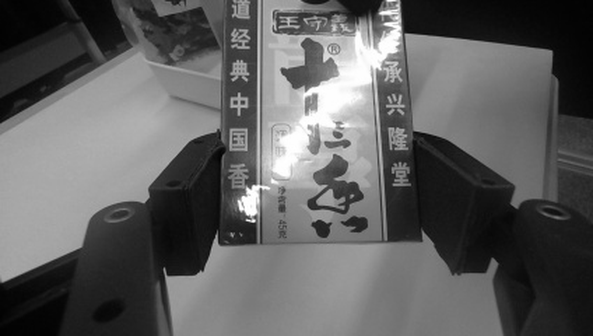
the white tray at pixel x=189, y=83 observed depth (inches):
11.8
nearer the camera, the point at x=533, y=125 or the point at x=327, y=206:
point at x=327, y=206
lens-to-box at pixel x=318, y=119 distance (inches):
3.5
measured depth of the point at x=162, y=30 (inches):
11.8
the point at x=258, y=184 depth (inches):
3.2
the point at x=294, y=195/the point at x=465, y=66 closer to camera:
point at x=294, y=195
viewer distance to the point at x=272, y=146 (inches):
3.3
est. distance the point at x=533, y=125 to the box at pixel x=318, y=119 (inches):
10.1
